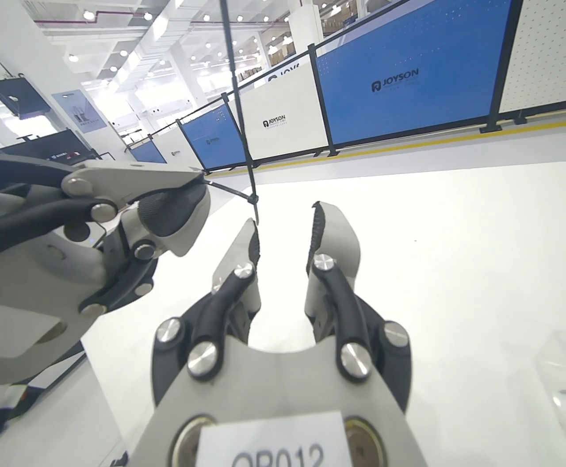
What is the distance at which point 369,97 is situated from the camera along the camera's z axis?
2.000 metres

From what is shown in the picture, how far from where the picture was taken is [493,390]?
0.151 metres

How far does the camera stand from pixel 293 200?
1.691ft

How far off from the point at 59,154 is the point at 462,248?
544.3 centimetres

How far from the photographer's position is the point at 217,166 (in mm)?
3623

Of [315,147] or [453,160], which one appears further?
[315,147]

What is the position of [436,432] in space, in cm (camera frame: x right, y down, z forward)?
(11.1, 15.5, 14.4)

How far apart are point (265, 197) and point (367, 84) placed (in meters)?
2.044

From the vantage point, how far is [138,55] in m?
4.685

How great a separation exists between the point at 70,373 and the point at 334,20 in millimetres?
7263

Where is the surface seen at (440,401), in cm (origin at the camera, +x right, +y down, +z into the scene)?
(12.3, 14.2, 15.7)

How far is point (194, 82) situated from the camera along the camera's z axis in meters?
5.154

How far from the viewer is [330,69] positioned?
6.595 ft

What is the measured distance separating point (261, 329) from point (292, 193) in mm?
372

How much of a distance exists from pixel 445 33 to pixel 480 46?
0.262 meters

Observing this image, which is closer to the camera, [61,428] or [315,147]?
[61,428]

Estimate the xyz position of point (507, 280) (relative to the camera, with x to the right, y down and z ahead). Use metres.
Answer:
(0.235, 0.061, 0.210)

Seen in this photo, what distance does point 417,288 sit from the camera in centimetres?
23.6

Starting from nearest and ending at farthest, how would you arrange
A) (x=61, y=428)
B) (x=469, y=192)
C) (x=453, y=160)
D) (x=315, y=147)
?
(x=469, y=192)
(x=61, y=428)
(x=453, y=160)
(x=315, y=147)

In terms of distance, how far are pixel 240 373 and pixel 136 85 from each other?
699.7 cm

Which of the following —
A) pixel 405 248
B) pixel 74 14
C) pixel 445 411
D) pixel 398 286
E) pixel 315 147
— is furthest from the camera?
pixel 74 14

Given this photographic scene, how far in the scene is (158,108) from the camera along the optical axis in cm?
479.5

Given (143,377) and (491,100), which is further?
(491,100)
